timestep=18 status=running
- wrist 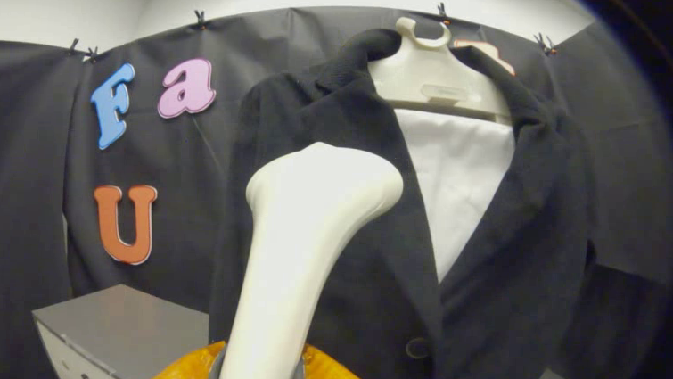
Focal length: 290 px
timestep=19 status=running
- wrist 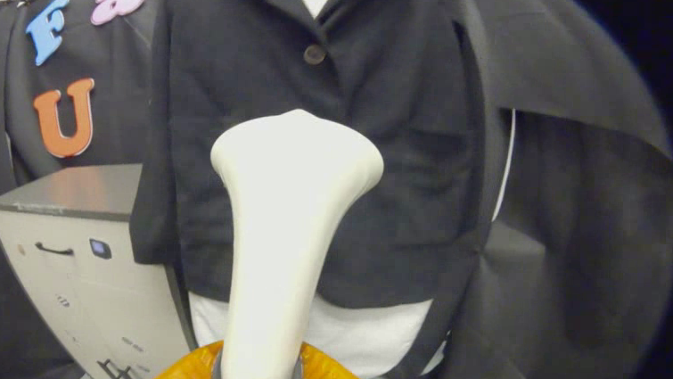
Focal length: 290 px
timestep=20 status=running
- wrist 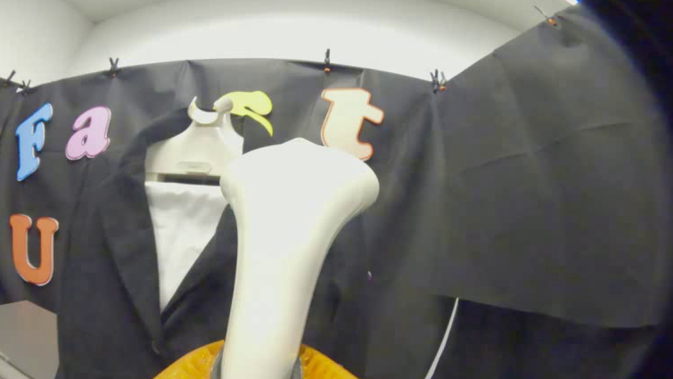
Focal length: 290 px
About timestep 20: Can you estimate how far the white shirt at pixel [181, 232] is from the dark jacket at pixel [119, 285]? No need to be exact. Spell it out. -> four inches
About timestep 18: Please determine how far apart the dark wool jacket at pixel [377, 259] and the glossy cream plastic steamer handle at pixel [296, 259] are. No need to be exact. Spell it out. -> four inches
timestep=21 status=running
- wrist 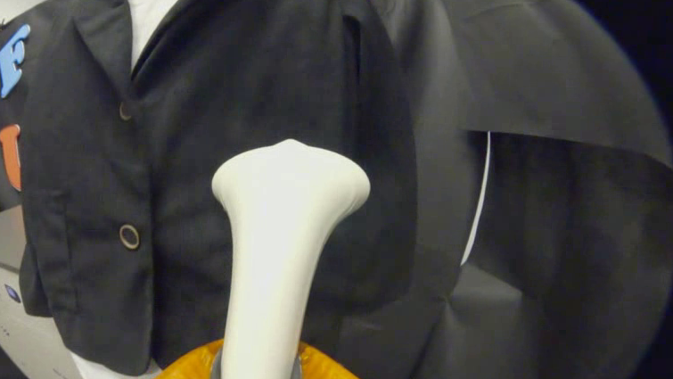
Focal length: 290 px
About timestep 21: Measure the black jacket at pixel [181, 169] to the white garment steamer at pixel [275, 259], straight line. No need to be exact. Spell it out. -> five inches
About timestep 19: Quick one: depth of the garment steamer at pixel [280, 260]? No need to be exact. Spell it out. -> four inches
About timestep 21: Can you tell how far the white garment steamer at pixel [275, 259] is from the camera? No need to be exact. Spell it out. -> four inches
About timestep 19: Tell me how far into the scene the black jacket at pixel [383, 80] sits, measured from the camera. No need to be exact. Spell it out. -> eleven inches
